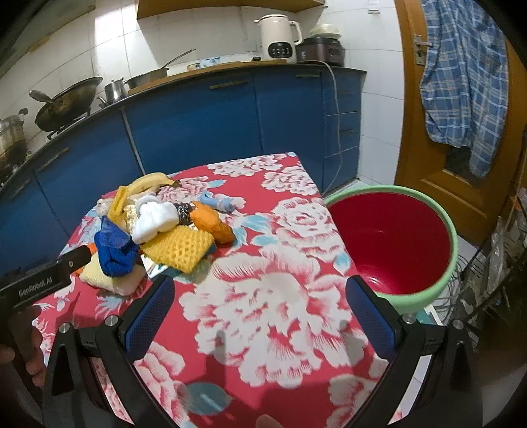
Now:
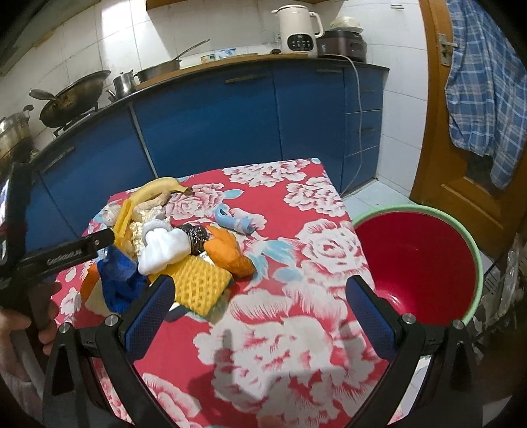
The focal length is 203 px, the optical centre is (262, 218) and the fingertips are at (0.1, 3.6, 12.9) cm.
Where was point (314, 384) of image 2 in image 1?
[293, 332]
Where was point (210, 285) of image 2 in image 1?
[194, 245]
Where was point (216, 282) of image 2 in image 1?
[200, 242]
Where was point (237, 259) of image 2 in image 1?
[218, 224]
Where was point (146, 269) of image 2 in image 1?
[139, 236]
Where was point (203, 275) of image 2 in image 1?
[189, 238]
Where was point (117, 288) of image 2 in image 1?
[111, 254]
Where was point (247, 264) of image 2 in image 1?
[227, 230]
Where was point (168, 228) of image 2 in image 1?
[159, 202]
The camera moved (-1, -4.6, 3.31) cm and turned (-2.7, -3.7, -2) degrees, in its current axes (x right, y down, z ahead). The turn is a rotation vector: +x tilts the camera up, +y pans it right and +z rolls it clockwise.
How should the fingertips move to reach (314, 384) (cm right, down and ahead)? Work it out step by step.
Match in image 1: (293, 332)
Lens distortion: too large to triangulate
Depth by eye ≈ 12.3 cm
Right of the camera ≈ 4.4 cm
Down from the camera ≈ 13.9 cm
Offset = (right, down, depth) - fingertips = (4.4, 13.9, 12.3) - (0.1, 3.6, 12.9) = (4.3, 10.3, -0.6) cm
Between the fingers? no
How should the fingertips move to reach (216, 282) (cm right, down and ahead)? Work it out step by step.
Match in image 1: (200, 242)
Lens distortion: small
Without the rotation = (200, 242) rotated by (2.7, 3.7, 2) degrees = (214, 230)
Shift in y = 230 - 282 = -52 px
Pixels from centre = 230 - 218 = 12 px
Depth = (focal length * move down - pixels from centre * move ahead) / shift = (203 * (-4.6) - 12 * 3.31) / (-52) = (-933.8 - 39.72) / (-52) = -973.52 / (-52) = 18.7 cm
Right of the camera ≈ -4.4 cm
Down from the camera ≈ 6.3 cm
Offset = (right, down, depth) - fingertips = (-4.4, 6.3, 18.7) - (0.1, 3.6, 12.9) = (-4.5, 2.7, 5.8) cm
Between the fingers? no
